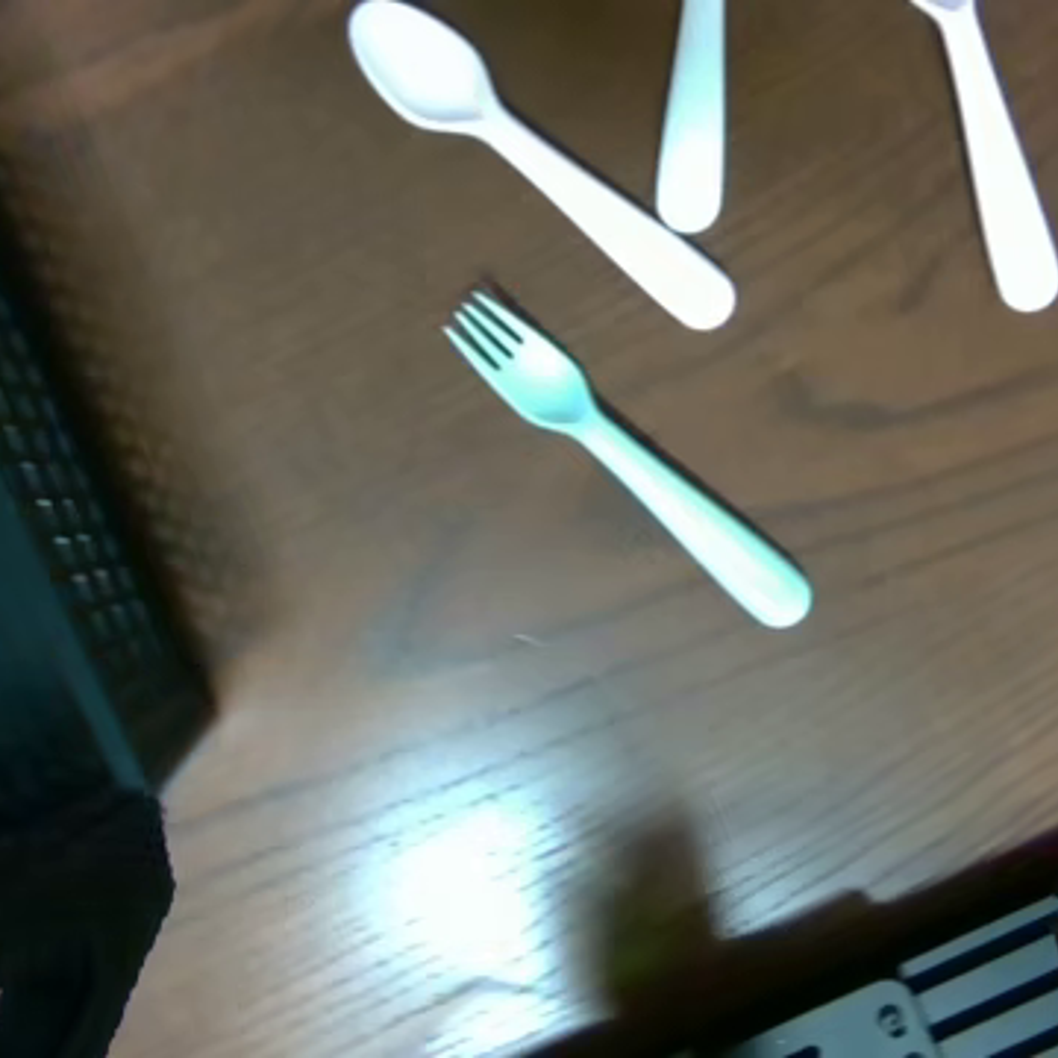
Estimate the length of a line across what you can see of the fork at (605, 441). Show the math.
True size ≈ 16.2 cm
Edge pixels: (459, 307), (798, 620)
Apparent size = sqrt((798 - 459)^2 + (620 - 307)^2) = 461 px
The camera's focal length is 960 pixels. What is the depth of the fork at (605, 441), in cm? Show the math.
Distance = focal length * true size / apparent size = 960 * 16.2 / 461 = 33.7 cm
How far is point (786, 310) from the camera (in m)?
0.336
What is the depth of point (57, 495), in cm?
29.2
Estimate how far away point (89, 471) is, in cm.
32.4
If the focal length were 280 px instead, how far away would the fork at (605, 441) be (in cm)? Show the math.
Distance = focal length * true size / apparent size = 280 * 16.2 / 461 = 9.8 cm
